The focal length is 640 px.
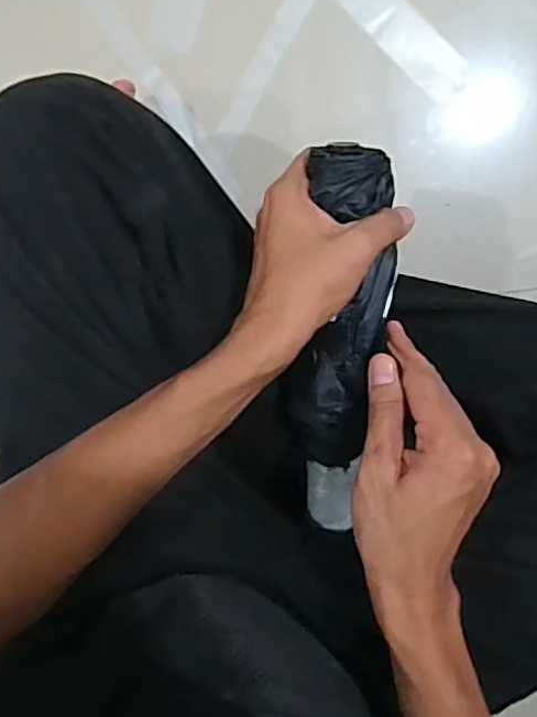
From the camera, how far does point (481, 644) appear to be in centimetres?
45.4

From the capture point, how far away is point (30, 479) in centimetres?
34.6

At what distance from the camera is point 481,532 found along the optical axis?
460 millimetres

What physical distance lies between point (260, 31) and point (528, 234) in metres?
0.29

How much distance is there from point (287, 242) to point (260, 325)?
0.05 metres

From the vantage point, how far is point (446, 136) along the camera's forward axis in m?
0.55

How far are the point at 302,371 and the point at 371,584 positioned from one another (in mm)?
137

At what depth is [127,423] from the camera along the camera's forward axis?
1.145ft

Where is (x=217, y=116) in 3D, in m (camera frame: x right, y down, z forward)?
(-0.043, -0.203, 0.539)

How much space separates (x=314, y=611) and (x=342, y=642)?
2.6 cm

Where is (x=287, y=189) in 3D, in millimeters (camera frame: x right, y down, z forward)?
(11, -99, 377)

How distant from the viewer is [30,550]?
334 millimetres

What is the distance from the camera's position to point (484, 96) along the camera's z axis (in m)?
0.55

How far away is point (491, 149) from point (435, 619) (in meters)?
0.39

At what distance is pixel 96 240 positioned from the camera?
0.37 m

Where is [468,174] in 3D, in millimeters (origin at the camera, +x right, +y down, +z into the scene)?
(171, -157, 551)

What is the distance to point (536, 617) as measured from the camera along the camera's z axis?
1.477 ft

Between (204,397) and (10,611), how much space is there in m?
0.15
